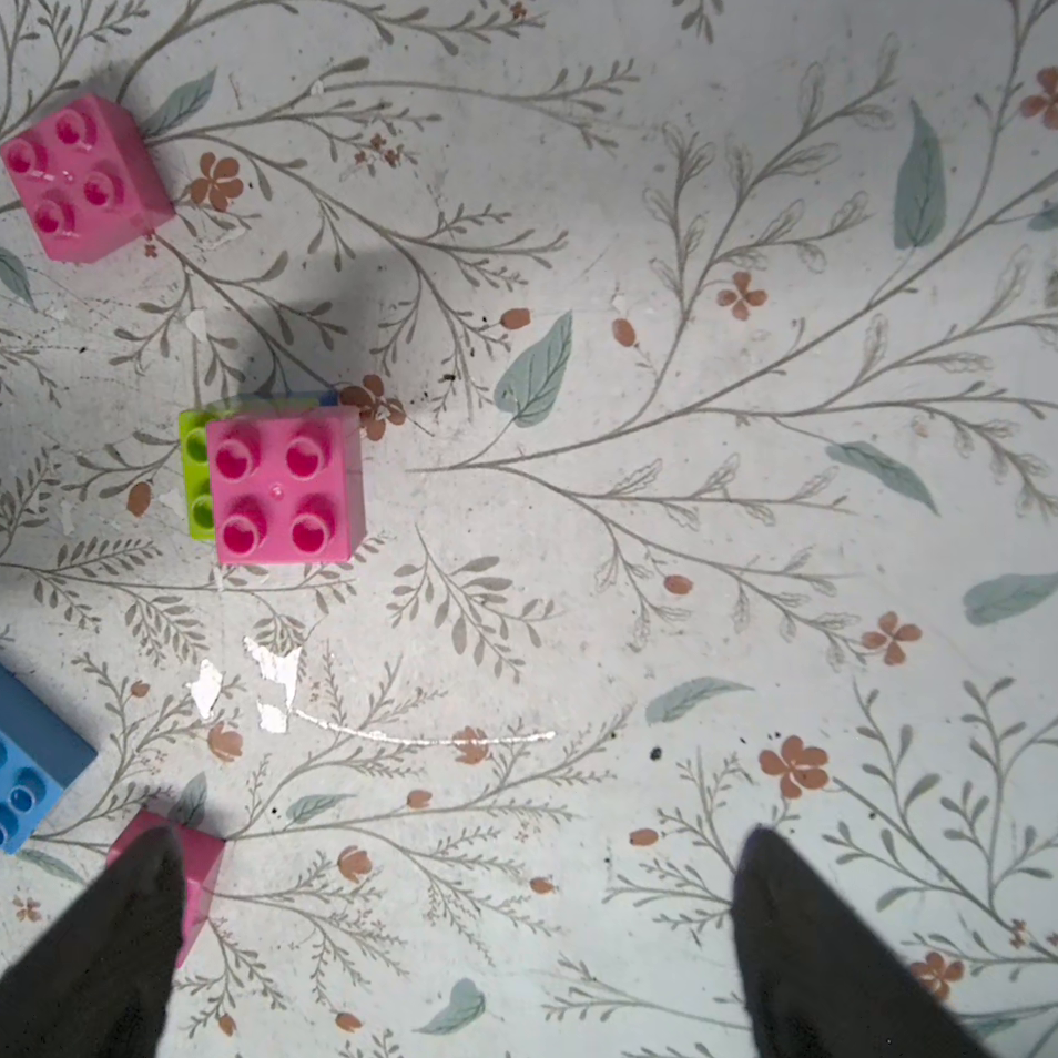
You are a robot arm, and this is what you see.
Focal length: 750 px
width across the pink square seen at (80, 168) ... 0.035m
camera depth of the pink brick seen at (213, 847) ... 0.250m
